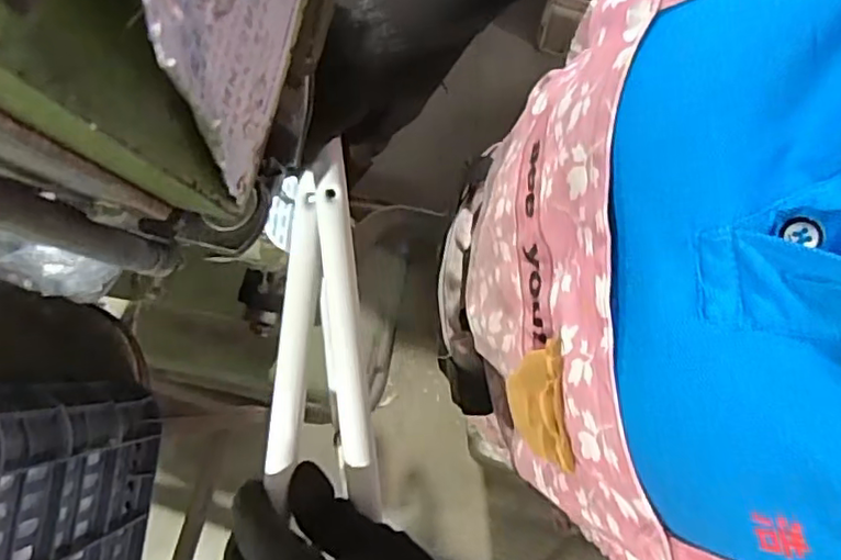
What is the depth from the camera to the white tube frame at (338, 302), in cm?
33.6
